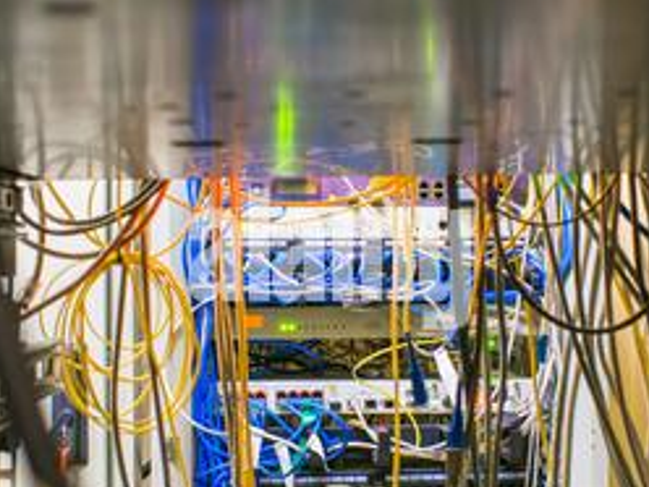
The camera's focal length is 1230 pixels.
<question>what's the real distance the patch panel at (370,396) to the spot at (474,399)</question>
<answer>66 cm.</answer>
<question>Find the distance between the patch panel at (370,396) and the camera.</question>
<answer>171 cm.</answer>
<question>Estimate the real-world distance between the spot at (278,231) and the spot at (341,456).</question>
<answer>43 cm.</answer>
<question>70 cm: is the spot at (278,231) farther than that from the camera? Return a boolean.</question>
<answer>True</answer>
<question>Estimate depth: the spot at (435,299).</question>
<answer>169 cm.</answer>
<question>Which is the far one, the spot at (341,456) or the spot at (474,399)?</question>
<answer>The spot at (341,456).</answer>
